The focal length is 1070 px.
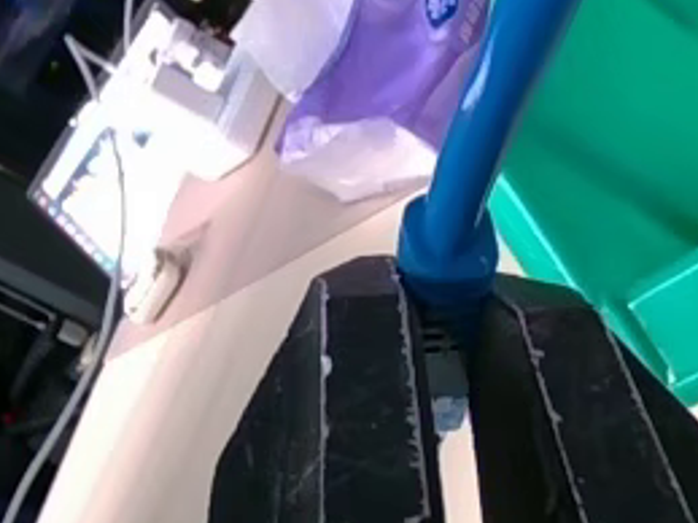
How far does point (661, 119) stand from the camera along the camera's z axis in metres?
0.27

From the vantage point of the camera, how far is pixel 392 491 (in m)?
0.07

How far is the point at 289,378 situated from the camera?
3.12 inches

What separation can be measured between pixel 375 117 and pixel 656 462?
1.124 feet

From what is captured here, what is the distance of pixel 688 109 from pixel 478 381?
201mm

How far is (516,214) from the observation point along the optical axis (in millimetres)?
227

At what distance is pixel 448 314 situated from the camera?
0.318 ft

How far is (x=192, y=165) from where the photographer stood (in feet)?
2.27

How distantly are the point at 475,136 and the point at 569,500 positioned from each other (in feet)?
0.10

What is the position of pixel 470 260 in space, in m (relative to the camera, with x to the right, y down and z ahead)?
(0.010, 0.000, 0.094)

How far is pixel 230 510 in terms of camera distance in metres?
0.07

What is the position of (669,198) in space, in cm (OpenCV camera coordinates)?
(7.6, -1.5, 25.4)

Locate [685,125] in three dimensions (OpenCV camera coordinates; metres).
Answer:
(0.085, -0.034, 0.273)

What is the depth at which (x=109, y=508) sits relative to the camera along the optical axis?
580 mm

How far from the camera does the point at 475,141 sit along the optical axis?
8.3 cm

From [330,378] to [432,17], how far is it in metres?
0.36
